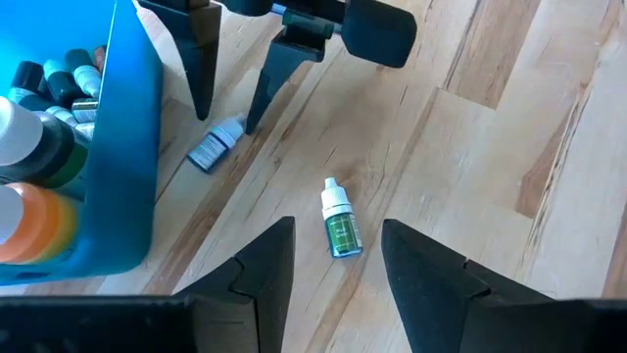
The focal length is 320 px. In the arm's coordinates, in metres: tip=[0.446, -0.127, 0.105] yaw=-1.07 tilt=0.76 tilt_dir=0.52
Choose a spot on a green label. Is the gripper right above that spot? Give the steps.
Green label: pixel (340, 223)
Going straight down, the gripper lands at: (335, 269)
Error right in the picture ≈ 0.003 m
Error up in the picture ≈ 0.024 m
Picture right, in the arm's axes = (cos(yaw), sin(yaw)) = (cos(-1.07), sin(-1.07)) = (0.480, -0.877)
Picture up, in the arm's axes = (-sin(yaw), cos(yaw)) = (0.877, 0.480)
Move = error right × picture right + error up × picture up = 0.003 × (0.480, -0.877) + 0.024 × (0.877, 0.480) = (0.022, 0.009) m
New position = tip + move = (0.446, -0.127) + (0.022, 0.009) = (0.468, -0.118) m
Distance to move = √(0.022² + 0.009²) = 0.024 m
Lined up (within 0.02 m)? 0.024 ≥ 0.02, so no
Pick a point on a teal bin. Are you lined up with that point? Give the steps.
Teal bin: pixel (128, 147)
Going straight down, the gripper lands at: (335, 269)
Error right in the picture ≈ -0.120 m
Error up in the picture ≈ 0.064 m
Picture right, in the arm's axes = (cos(yaw), sin(yaw)) = (cos(-1.07), sin(-1.07)) = (0.480, -0.877)
Picture up, in the arm's axes = (-sin(yaw), cos(yaw)) = (0.877, 0.480)
Move = error right × picture right + error up × picture up = -0.120 × (0.480, -0.877) + 0.064 × (0.877, 0.480) = (-0.001, 0.136) m
New position = tip + move = (0.446, -0.127) + (-0.001, 0.136) = (0.445, 0.009) m
Distance to move = √((-0.001)² + 0.136²) = 0.136 m
Lined up (within 0.02 m)? 0.136 ≥ 0.02, so no
